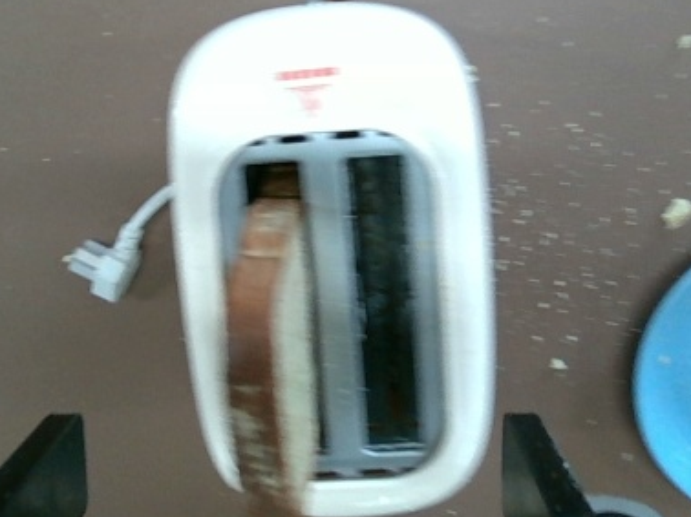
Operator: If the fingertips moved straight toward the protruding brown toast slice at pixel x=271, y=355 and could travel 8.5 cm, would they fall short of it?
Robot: No.
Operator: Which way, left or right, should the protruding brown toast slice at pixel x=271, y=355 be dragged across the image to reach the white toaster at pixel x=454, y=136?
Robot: Right.
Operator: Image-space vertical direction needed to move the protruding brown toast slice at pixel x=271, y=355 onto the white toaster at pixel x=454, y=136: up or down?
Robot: Up.
